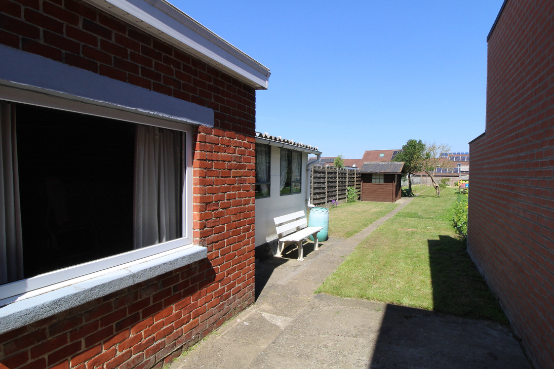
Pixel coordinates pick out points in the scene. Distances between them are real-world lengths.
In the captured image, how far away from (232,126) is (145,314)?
2.20 m

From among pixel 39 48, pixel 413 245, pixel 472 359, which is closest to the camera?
pixel 39 48

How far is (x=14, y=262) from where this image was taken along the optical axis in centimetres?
243

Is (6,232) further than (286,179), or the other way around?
(286,179)

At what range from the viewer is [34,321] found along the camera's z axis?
2112mm

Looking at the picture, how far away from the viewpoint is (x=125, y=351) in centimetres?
281

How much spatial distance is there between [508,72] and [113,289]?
5.26 m

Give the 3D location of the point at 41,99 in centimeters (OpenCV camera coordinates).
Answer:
(-147, -53, 226)

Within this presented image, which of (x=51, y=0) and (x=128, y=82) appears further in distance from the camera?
(x=128, y=82)

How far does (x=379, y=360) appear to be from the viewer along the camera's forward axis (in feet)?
10.5

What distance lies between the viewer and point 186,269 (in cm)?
343

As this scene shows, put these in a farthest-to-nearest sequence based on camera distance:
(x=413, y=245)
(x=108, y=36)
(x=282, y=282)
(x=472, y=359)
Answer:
1. (x=413, y=245)
2. (x=282, y=282)
3. (x=472, y=359)
4. (x=108, y=36)

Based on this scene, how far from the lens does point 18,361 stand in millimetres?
2119

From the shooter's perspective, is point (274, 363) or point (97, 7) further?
point (274, 363)

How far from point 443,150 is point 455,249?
38655 millimetres

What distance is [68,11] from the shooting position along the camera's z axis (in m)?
2.37

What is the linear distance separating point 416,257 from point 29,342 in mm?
6903

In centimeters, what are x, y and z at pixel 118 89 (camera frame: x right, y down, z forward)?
(-119, -71, 268)

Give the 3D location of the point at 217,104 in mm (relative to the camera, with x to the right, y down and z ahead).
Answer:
(-652, -892, 3865)

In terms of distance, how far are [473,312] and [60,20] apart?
519 centimetres

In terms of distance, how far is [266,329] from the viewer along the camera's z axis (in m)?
3.97

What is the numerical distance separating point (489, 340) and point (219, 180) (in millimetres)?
3418

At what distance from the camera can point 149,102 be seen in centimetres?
295
